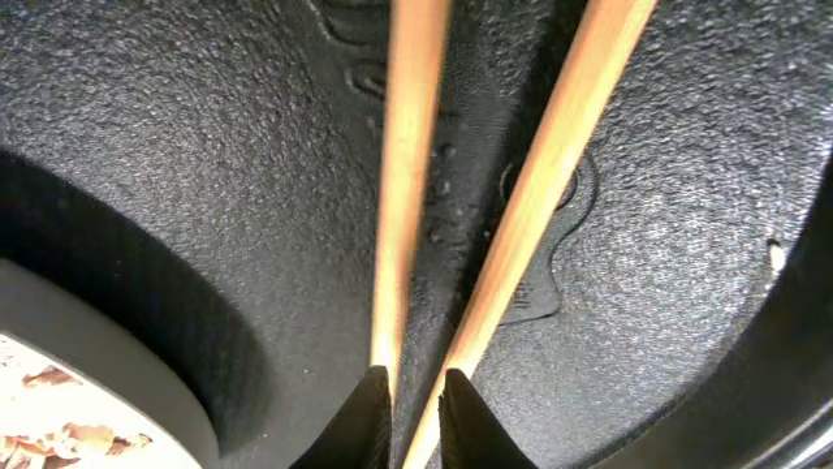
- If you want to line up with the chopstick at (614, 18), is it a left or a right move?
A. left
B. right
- B
